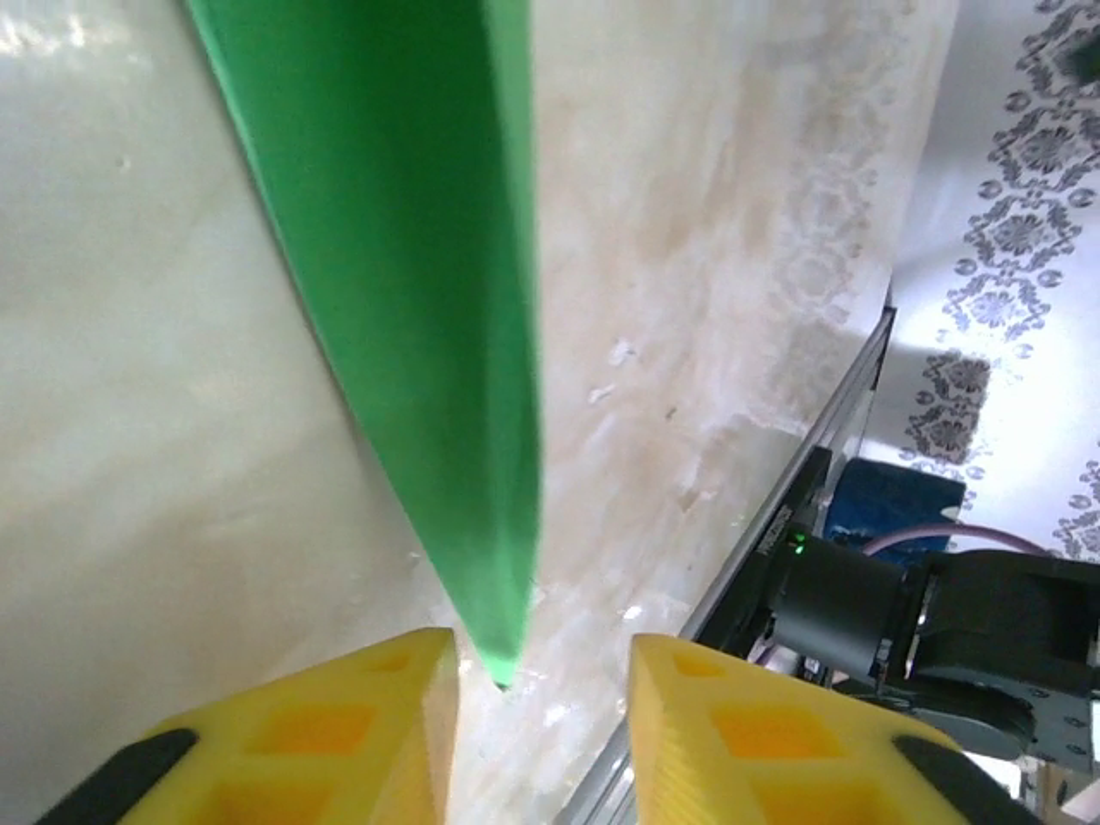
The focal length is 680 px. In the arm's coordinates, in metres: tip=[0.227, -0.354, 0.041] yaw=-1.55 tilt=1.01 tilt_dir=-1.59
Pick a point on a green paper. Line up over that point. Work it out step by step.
Green paper: pixel (380, 112)
Where the gripper would land: (402, 593)
Gap right in the picture ≈ 0.000 m
Gap up in the picture ≈ 0.069 m
Picture right, in the arm's axes = (cos(yaw), sin(yaw)) = (cos(-1.55), sin(-1.55)) = (0.021, -1.000)
Picture up, in the arm's axes = (-sin(yaw), cos(yaw)) = (1.000, 0.021)
Move = gap right × picture right + gap up × picture up = 0.000 × (0.021, -1.000) + 0.069 × (1.000, 0.021) = (0.069, 0.001) m
New position = tip + move = (0.227, -0.354) + (0.069, 0.001) = (0.296, -0.353) m
Length of the move = √(0.069² + 0.001²) = 0.069 m
Lined up before the move (within 0.02 m)? 0.069 ≥ 0.02, so no
